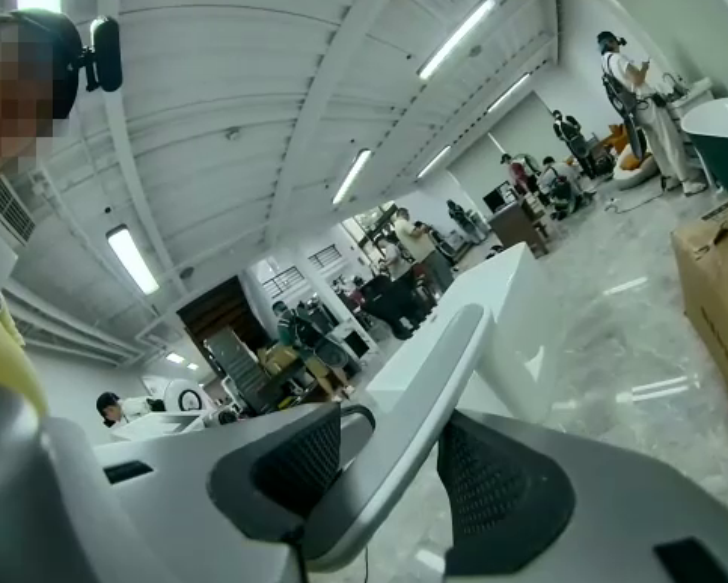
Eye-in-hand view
Input: How far does the camera sit from the point at column 232, row 216?
Output: 9.3 ft
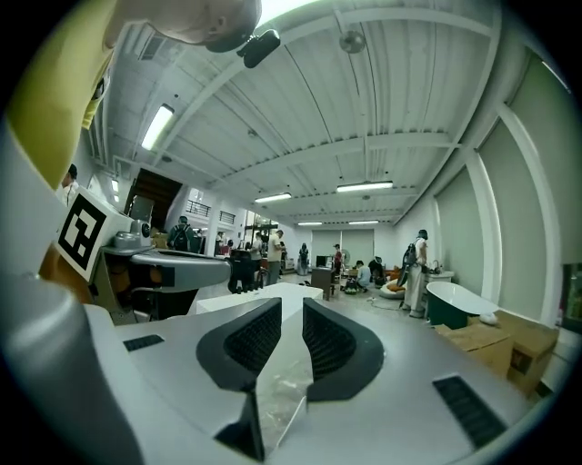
Input: How far does the camera sit from the point at column 317, row 145?
Output: 7.0 ft
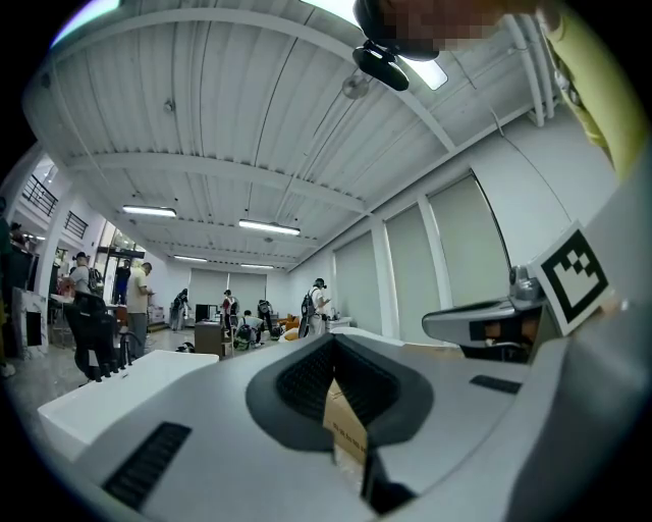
Input: How far does the camera sit from the point at column 362, row 314?
Output: 9.8 ft
